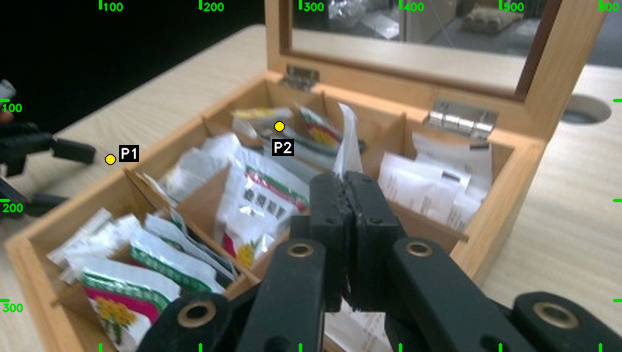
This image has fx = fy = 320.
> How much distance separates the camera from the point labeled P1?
38.3 centimeters.
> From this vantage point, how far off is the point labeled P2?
22.0 centimeters.
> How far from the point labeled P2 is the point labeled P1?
27.4 centimeters.
